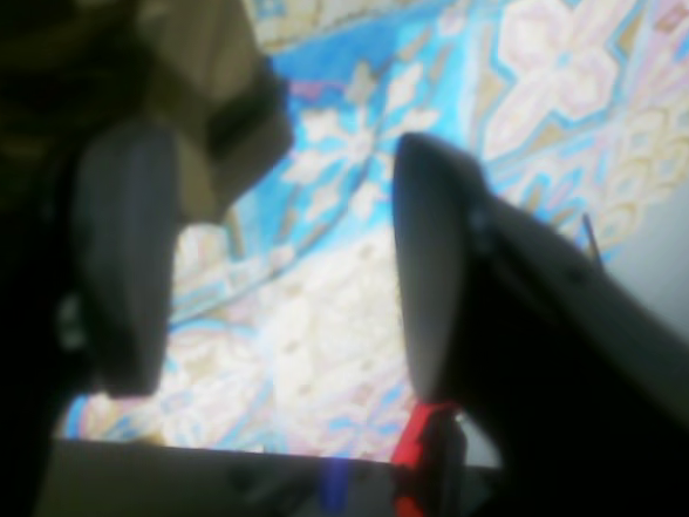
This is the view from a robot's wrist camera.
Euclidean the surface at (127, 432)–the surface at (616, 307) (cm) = 22.4
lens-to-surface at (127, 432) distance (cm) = 25.5
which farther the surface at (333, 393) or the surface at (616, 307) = surface at (333, 393)
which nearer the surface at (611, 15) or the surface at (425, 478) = surface at (611, 15)
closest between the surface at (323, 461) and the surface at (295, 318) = surface at (295, 318)
